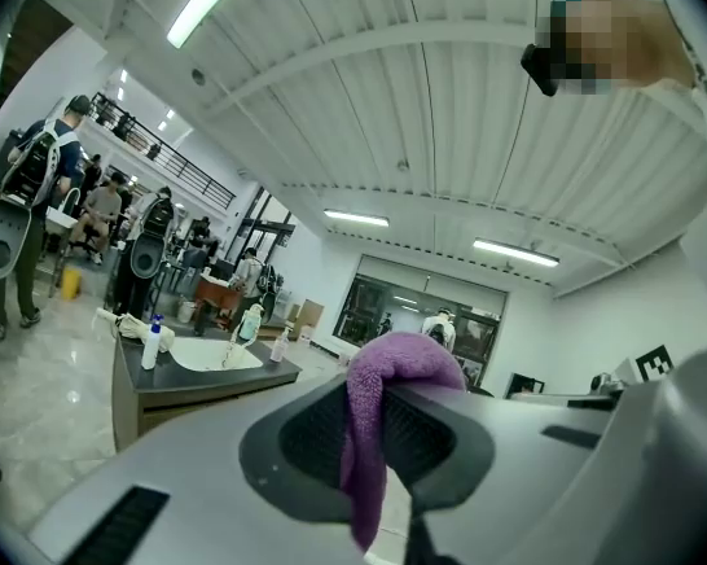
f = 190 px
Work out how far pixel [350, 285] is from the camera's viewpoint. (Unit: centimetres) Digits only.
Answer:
474
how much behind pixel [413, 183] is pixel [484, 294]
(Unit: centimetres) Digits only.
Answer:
146
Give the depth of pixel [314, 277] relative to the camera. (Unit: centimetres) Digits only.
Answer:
506
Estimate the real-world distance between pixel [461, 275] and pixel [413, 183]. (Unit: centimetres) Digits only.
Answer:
250
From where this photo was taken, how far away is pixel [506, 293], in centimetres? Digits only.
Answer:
353
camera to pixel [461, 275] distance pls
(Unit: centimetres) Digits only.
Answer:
389
